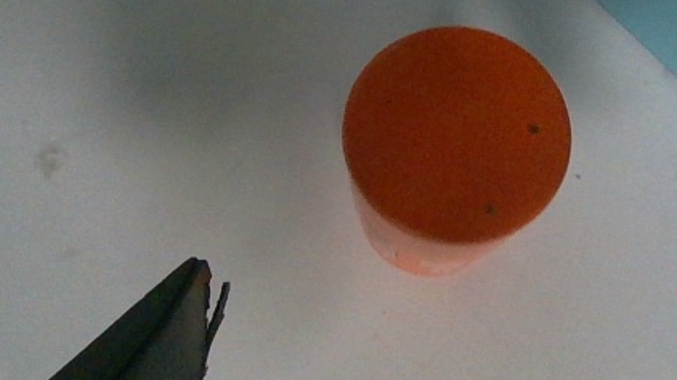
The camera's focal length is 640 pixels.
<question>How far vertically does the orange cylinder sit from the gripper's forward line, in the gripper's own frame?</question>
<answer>4 mm up</answer>
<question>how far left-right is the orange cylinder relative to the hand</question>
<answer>5 mm to the right</answer>
